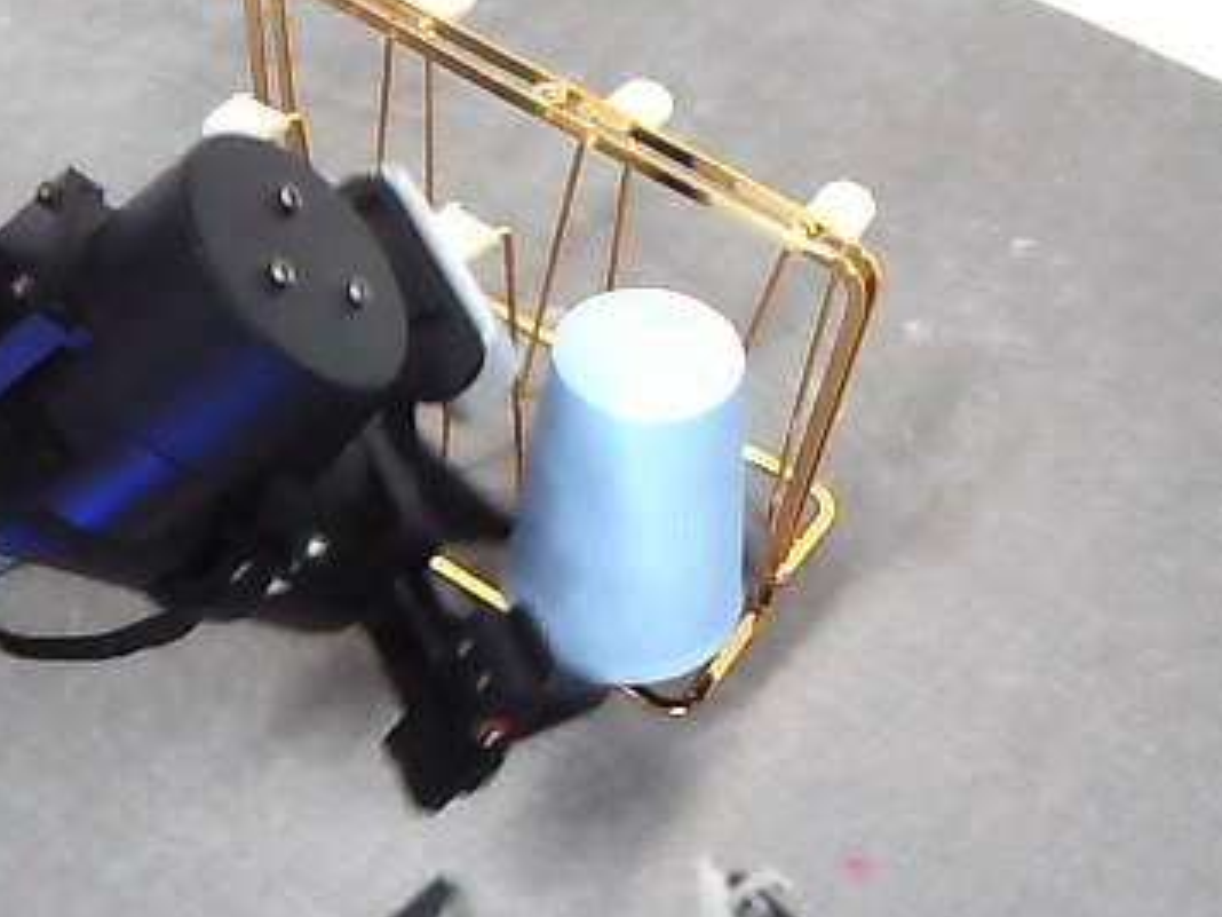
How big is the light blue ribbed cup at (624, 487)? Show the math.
Physical size ≈ 12.7 cm
Edge pixels: (624, 290), (624, 681)
Size in pixels = 681 − 290 = 391 px
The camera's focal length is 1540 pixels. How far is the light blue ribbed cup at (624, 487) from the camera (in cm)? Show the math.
Depth = focal length × physical size ÷ size in pixels = 1540 × 12.7 ÷ 391 = 50.0 cm
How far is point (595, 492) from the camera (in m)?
0.446
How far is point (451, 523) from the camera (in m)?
0.422
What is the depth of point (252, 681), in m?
0.532
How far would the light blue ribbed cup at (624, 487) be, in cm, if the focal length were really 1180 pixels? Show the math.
Depth = focal length × physical size ÷ size in pixels = 1180 × 12.7 ÷ 391 = 38.3 cm
